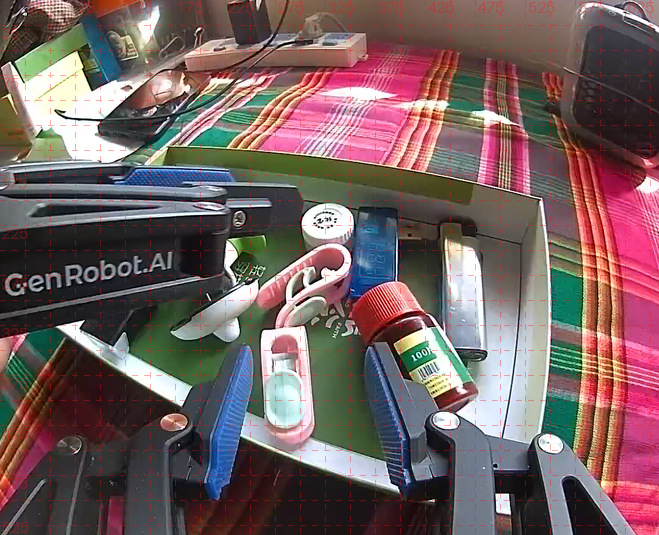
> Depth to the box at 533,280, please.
15.1 centimetres
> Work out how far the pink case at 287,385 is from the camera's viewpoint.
12.8 centimetres
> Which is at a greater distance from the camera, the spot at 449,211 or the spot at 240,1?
the spot at 240,1
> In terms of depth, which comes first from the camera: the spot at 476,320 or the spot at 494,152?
the spot at 476,320
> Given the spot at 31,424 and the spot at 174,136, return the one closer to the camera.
the spot at 31,424
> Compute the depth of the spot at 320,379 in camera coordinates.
15.2 centimetres
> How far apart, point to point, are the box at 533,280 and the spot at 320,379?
10.9 centimetres
